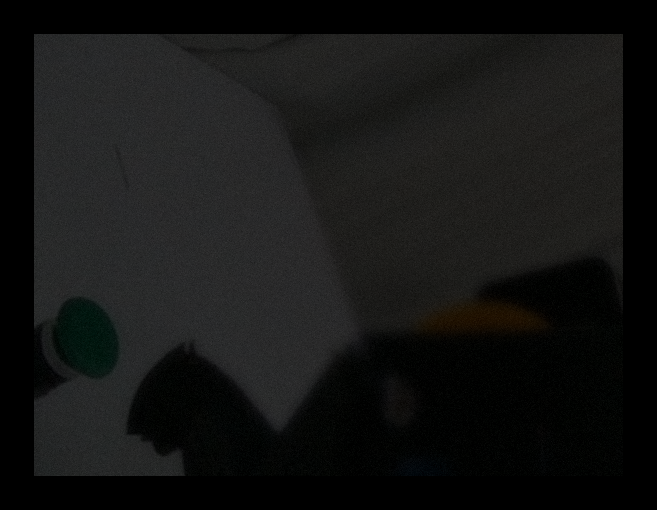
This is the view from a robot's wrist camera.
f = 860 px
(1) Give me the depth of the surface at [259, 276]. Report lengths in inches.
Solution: 30.7 inches.
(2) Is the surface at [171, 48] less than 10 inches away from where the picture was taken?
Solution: No.
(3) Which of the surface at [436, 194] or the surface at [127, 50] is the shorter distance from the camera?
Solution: The surface at [127, 50].
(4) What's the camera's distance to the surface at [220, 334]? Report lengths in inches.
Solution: 26.6 inches.
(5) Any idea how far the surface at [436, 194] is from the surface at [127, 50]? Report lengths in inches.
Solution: 24.1 inches.
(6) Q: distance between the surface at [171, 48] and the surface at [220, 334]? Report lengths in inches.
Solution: 11.0 inches.
